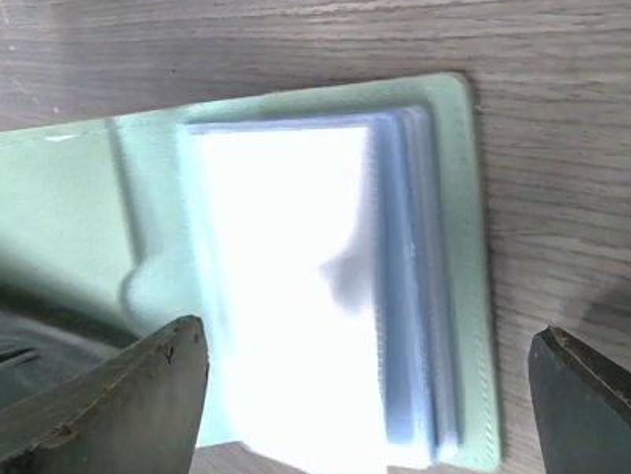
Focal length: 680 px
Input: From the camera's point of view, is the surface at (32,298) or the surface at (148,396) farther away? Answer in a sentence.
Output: The surface at (32,298) is the more distant one.
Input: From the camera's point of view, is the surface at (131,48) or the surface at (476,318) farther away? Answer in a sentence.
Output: The surface at (131,48) is the more distant one.
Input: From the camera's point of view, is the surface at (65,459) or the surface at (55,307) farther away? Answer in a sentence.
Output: The surface at (55,307) is the more distant one.
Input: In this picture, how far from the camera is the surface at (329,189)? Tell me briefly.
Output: Maybe 16.1 cm.
